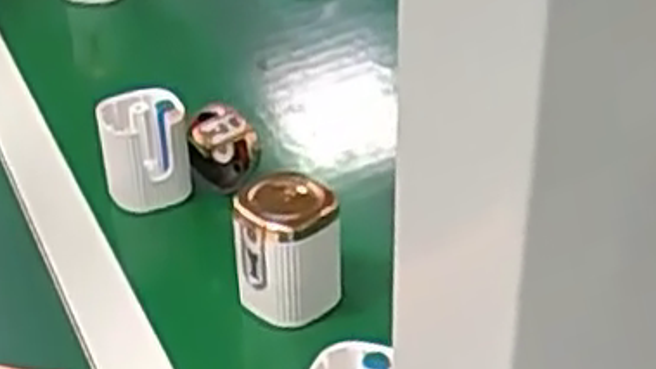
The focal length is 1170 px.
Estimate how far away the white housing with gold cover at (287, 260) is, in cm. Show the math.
Edge pixels: (287, 172), (287, 329)
Real size: about 9.3 cm
Size in pixels = 329 - 172 = 157 px
Depth = focal length * real size / size in pixels = 1170 * 9.3 / 157 = 69.3 cm
